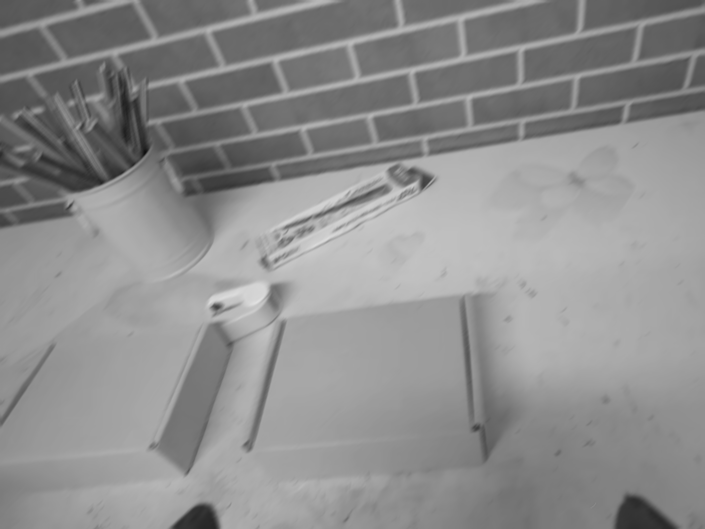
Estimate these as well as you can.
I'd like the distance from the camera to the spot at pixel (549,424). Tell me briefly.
Depth: 266 millimetres.
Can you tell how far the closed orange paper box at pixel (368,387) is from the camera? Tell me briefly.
Around 284 millimetres.
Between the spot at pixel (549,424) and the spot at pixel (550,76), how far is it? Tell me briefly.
Around 391 millimetres, point to point.
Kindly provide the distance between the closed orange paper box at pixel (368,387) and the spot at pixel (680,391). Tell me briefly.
Roughly 210 millimetres in a straight line.
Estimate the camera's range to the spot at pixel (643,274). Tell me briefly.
I'd say 321 millimetres.
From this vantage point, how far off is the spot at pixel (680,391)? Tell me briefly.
About 251 millimetres from the camera.
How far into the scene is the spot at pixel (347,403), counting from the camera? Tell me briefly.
280 millimetres or so.
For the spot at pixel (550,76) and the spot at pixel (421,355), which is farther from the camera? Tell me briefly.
I think the spot at pixel (550,76).
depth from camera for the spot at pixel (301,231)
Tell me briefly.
About 476 millimetres from the camera.
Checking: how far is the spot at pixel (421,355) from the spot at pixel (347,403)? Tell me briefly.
My estimate is 58 millimetres.
